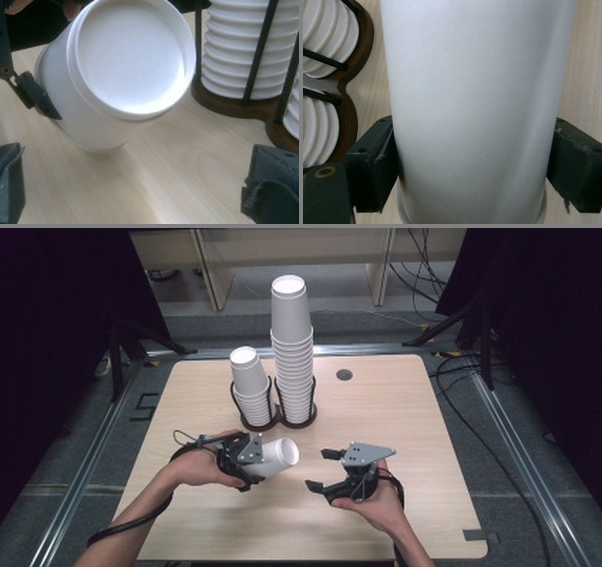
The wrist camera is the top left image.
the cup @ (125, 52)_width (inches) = 2
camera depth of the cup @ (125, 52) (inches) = 5
